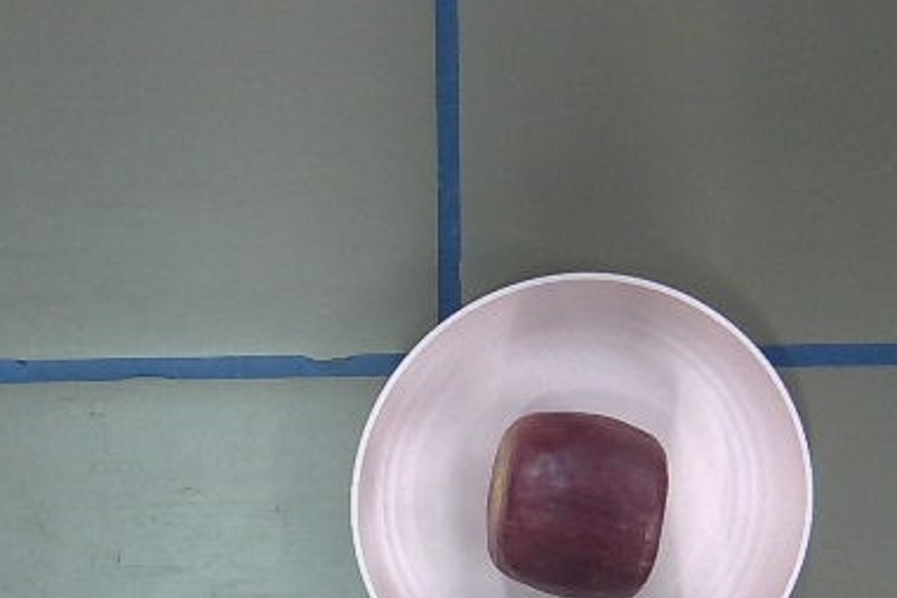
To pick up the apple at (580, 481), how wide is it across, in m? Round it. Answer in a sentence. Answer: Measured across, the apple at (580, 481) comes to 0.07 m.
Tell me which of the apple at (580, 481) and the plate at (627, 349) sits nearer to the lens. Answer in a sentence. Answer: Of the two, the apple at (580, 481) and the plate at (627, 349), the one nearest the camera is the apple.
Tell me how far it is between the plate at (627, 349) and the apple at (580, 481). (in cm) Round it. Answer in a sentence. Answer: As the crow flies, the plate at (627, 349) to the apple at (580, 481) is 9 cm.
